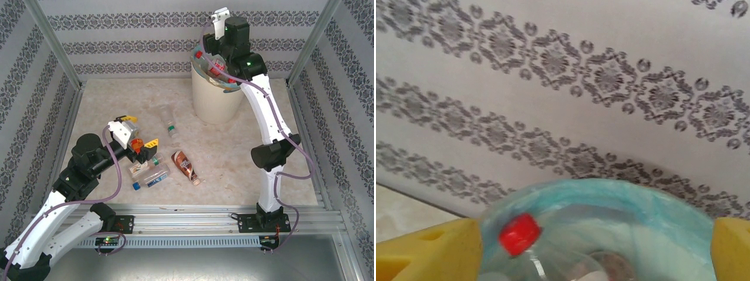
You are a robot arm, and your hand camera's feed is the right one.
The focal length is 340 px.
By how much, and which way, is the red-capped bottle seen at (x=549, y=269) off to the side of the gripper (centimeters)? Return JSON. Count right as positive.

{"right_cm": -3.6}

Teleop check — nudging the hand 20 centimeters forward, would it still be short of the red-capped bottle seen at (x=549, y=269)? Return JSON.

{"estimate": false}

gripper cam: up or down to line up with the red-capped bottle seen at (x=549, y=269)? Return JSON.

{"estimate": "down"}

